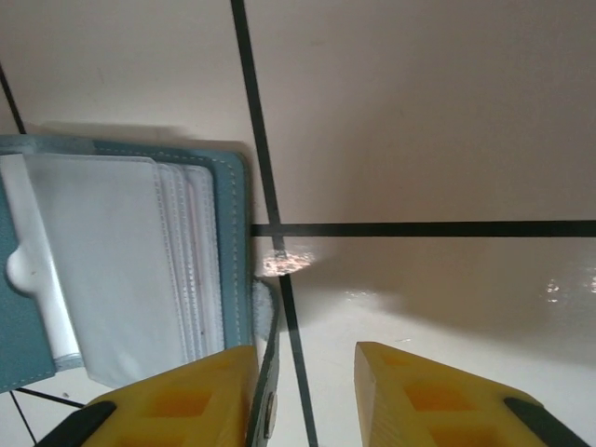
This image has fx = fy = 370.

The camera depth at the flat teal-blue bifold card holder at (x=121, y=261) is 12.8 cm.
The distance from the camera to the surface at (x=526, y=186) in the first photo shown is 8.2 cm.
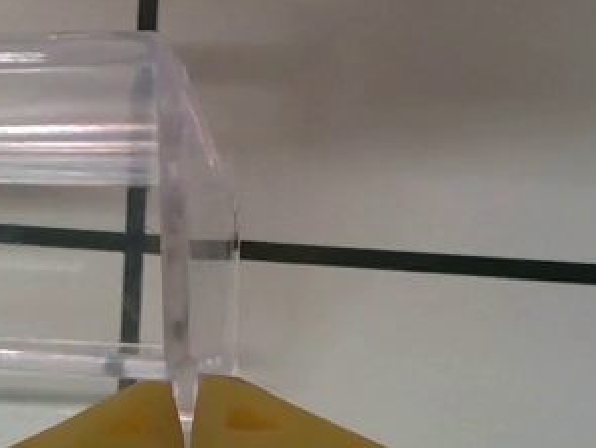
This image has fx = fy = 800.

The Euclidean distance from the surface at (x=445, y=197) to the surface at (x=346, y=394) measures 4.3 cm.
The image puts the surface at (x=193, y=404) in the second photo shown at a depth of 8.6 cm.
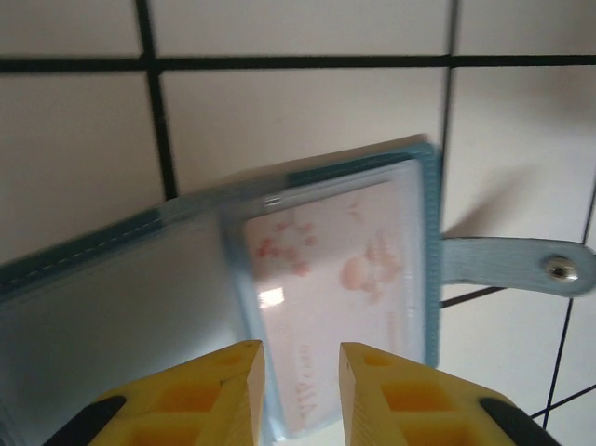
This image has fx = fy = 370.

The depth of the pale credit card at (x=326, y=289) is 13.1 cm.
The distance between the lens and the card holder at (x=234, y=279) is 12.0 cm.
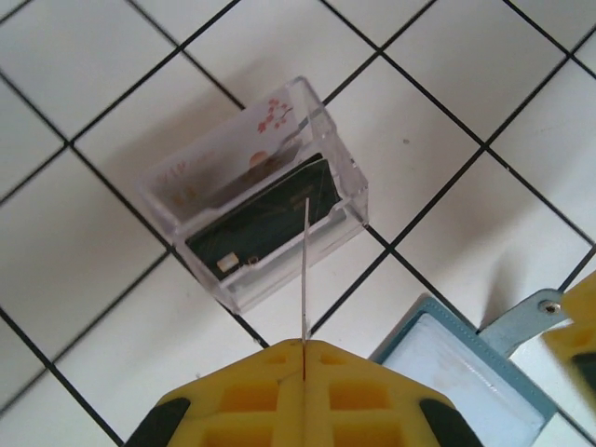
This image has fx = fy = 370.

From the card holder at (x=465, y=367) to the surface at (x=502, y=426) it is 4.0 cm.
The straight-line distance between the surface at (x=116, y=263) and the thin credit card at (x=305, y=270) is 12.1 cm.
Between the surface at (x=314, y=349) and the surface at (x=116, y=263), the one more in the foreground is the surface at (x=314, y=349).
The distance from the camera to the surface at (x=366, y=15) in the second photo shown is 15.5 cm.
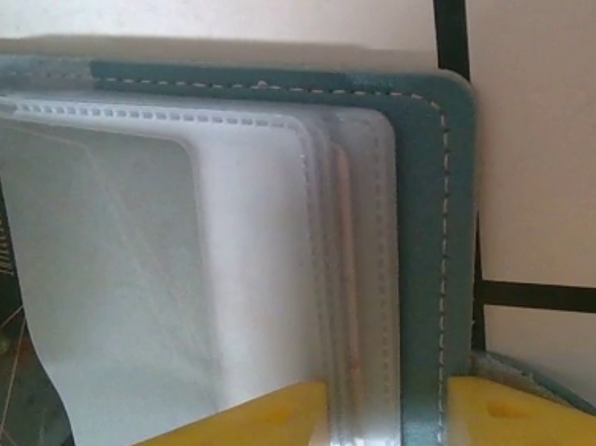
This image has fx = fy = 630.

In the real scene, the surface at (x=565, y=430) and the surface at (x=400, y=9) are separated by 5.4 cm, point to point.
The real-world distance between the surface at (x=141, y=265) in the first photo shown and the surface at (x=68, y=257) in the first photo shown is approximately 3.6 cm.
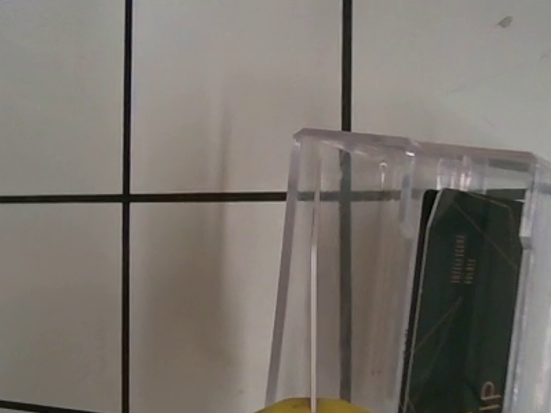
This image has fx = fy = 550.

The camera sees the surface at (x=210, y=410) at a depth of 22.9 cm.
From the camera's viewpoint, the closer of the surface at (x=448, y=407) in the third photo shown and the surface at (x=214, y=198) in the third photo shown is the surface at (x=448, y=407) in the third photo shown.
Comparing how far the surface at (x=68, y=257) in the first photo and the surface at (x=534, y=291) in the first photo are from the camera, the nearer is the surface at (x=534, y=291) in the first photo.
